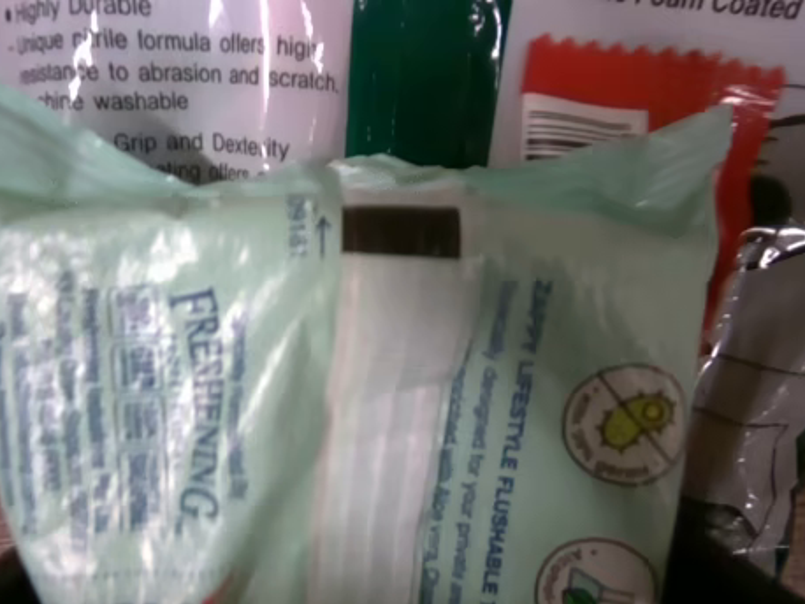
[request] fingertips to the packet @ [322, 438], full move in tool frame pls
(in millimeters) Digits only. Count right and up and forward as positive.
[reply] [-4, +36, -24]
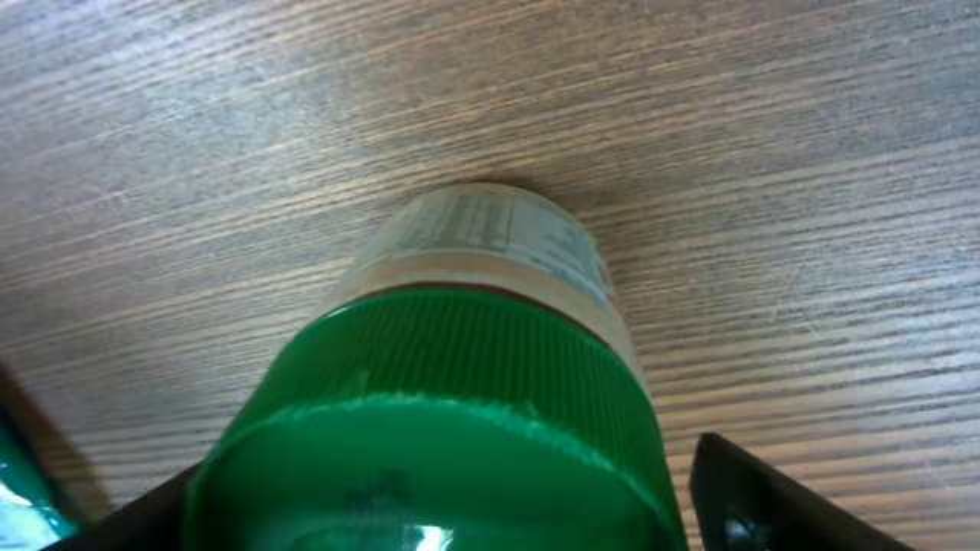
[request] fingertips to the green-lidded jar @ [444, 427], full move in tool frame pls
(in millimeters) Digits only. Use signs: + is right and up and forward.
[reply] [-4, +35, -31]
